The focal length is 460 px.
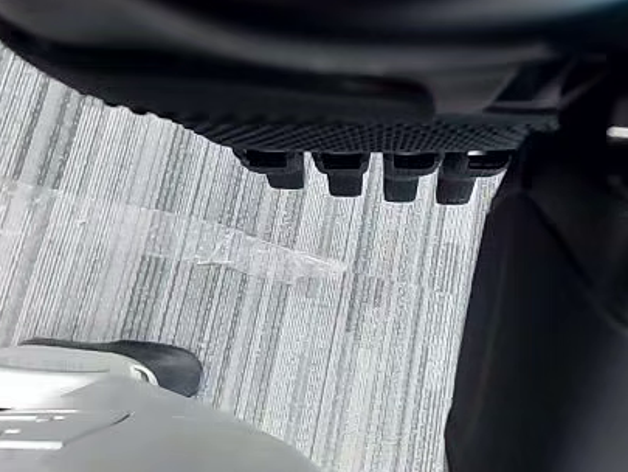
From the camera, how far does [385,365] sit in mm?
593

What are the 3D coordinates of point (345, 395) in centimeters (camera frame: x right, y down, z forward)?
(4.0, 20.0, 58.7)

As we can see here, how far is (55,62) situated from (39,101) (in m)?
0.63

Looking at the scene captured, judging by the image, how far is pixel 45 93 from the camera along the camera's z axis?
605 mm

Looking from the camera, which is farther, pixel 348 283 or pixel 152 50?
pixel 348 283

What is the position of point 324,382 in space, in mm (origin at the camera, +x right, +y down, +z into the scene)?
(15, 184, 587)

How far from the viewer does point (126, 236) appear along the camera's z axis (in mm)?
589

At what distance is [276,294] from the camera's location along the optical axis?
59.3 centimetres

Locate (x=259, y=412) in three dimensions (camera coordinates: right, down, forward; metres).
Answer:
(-0.064, 0.213, 0.579)

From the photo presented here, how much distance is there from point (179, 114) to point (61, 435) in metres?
0.23

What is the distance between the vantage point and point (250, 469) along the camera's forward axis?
0.18m

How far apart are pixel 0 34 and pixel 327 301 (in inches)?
21.60

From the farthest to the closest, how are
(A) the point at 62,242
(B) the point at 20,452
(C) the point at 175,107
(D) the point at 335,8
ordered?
(A) the point at 62,242 → (B) the point at 20,452 → (C) the point at 175,107 → (D) the point at 335,8

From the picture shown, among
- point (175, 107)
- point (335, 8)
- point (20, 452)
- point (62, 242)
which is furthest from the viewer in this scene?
point (62, 242)

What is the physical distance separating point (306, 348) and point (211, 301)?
0.424ft

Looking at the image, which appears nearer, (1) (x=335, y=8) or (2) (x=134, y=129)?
(1) (x=335, y=8)

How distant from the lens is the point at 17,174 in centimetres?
59.3

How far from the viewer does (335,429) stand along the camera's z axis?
0.58 metres

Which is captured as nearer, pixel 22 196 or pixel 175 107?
pixel 175 107

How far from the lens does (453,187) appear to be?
128 millimetres

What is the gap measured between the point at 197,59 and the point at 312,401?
57.4cm

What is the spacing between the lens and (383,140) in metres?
0.08
